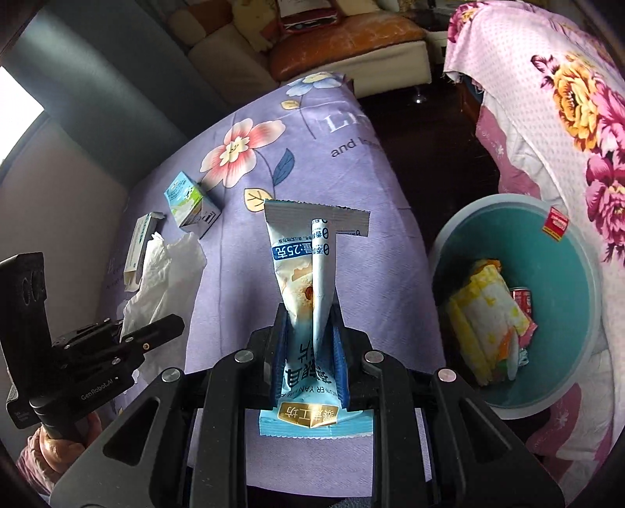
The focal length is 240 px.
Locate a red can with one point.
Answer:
(522, 299)

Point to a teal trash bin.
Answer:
[578,313]

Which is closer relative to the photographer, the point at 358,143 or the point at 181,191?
the point at 358,143

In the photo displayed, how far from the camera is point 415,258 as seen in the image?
17.1 cm

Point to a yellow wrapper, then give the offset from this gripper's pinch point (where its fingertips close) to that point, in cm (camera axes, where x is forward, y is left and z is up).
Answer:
(484, 321), offset (9.4, -21.1, -4.7)

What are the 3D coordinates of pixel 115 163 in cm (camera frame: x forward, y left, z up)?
(47.3, 54.1, 24.8)

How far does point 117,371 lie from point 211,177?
1.013 feet

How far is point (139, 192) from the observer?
19.29 inches

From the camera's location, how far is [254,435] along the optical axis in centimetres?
15.8

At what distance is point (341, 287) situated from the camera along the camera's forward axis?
186 millimetres

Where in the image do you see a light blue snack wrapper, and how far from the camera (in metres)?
[303,270], 0.110 metres

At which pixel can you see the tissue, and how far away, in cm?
(164, 274), 17.1 cm

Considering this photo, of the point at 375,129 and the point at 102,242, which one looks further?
the point at 375,129

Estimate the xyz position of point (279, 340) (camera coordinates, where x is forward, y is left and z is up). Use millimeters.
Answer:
(88, 11, -34)

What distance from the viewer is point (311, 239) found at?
0.115 meters

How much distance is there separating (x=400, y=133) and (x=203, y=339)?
1024 millimetres

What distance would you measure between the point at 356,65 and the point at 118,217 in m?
0.944

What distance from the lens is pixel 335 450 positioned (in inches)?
5.15

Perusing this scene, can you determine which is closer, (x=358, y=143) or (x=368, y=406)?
(x=368, y=406)

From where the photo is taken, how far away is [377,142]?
0.829 feet

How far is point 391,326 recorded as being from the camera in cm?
15.6

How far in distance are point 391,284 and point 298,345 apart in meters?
0.094
